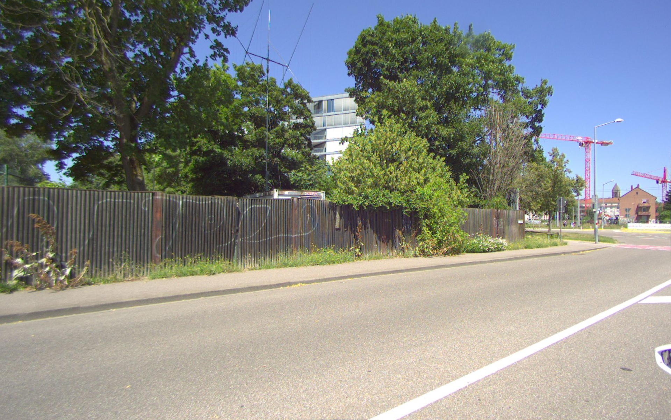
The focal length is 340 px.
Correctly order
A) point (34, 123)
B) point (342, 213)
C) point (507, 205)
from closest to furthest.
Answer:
point (342, 213)
point (34, 123)
point (507, 205)

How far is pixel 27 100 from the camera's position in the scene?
12487mm

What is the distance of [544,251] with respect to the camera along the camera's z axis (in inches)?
636

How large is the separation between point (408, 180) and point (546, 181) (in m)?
25.7

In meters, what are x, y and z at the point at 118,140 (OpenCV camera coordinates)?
(-10.21, -3.21, 15.99)

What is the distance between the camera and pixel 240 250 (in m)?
9.98

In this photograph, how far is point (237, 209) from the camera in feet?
32.5

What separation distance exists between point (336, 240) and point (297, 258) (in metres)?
1.92

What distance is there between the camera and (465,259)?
40.5 feet

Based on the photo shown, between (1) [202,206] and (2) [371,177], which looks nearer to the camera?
(1) [202,206]

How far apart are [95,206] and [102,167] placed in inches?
557

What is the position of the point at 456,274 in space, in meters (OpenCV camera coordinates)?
(3.21, 1.61, 9.33)

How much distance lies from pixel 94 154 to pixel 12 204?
1440cm

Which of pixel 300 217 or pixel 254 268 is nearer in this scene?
pixel 254 268

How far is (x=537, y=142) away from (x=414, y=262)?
1904 centimetres

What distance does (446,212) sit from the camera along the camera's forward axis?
47.7 ft

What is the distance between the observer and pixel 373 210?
13.2 m

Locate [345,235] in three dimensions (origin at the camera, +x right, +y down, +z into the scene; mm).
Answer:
(274, 775, 12313)

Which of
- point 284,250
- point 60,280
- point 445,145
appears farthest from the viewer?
point 445,145

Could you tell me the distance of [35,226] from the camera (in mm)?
7310

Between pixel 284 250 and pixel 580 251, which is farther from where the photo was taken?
pixel 580 251

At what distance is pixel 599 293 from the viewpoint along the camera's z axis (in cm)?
698

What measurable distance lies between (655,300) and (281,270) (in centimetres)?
787
